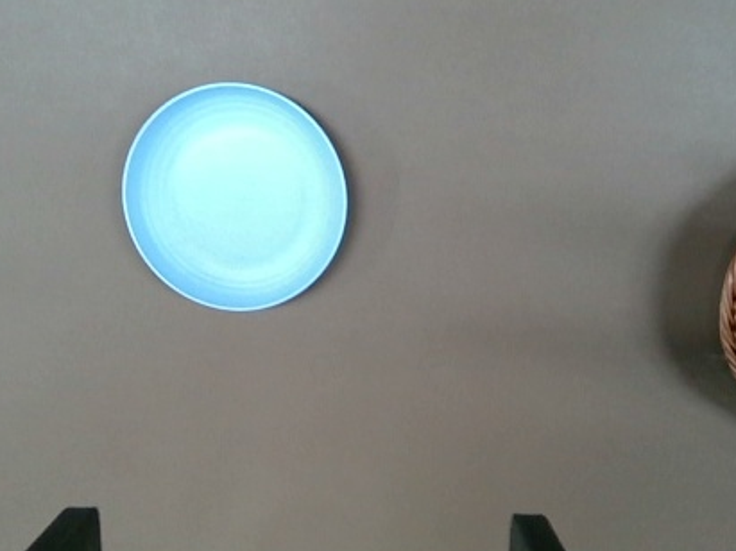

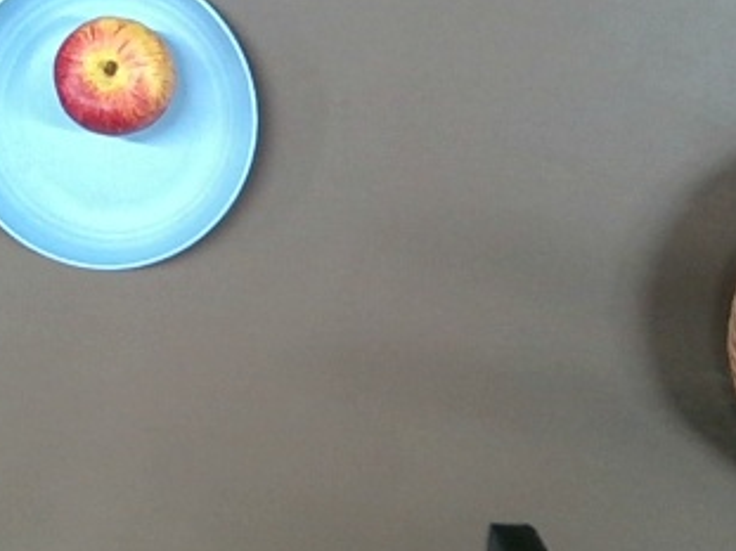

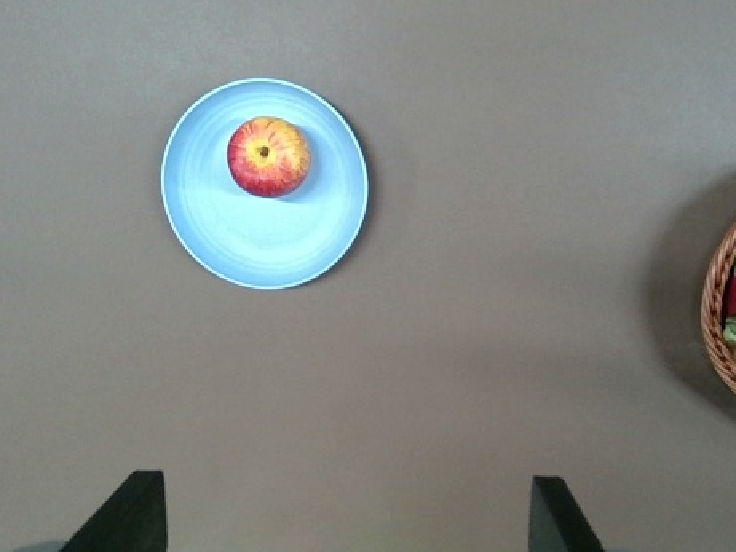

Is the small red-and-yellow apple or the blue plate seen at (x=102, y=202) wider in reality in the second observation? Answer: The blue plate
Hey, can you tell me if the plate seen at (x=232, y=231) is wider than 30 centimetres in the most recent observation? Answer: No
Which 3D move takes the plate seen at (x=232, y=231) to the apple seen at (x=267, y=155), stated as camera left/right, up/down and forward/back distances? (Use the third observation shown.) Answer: 4.8 centimetres to the right; 6.2 centimetres up; 6.8 centimetres back
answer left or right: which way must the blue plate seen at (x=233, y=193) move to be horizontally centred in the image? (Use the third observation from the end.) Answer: Right
